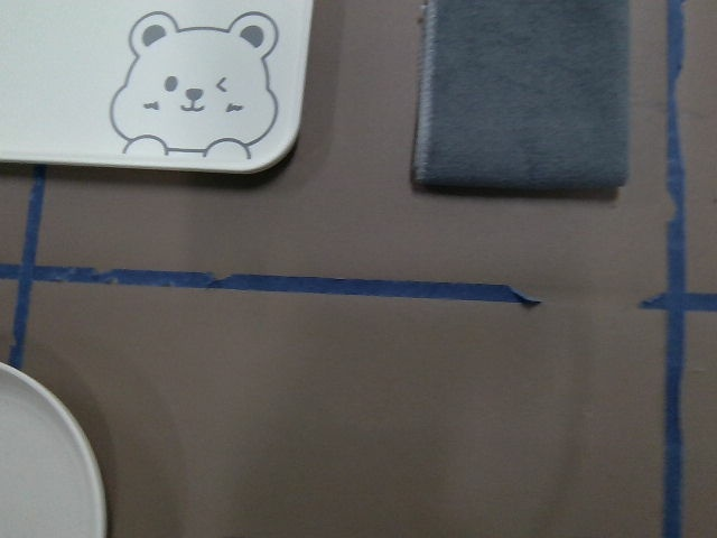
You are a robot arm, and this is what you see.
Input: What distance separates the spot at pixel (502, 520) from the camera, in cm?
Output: Somewhere near 28.5 cm.
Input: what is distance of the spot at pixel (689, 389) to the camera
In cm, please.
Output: Depth: 28.2 cm.
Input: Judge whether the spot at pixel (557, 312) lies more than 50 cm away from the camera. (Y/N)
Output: N
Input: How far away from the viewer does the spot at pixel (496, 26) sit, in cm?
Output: The spot at pixel (496, 26) sits about 30.7 cm away.
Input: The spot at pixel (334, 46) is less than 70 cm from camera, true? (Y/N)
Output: Y
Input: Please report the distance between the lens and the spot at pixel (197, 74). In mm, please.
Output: It's about 338 mm away.
